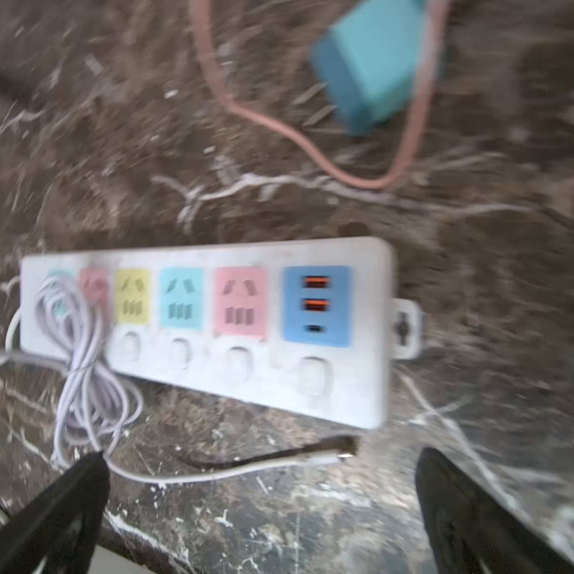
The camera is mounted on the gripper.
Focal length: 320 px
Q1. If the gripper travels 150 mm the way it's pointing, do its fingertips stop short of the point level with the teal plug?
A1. no

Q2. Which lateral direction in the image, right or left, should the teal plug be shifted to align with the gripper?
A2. left

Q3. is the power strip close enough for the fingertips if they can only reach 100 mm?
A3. yes

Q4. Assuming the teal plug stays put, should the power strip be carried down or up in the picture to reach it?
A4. up

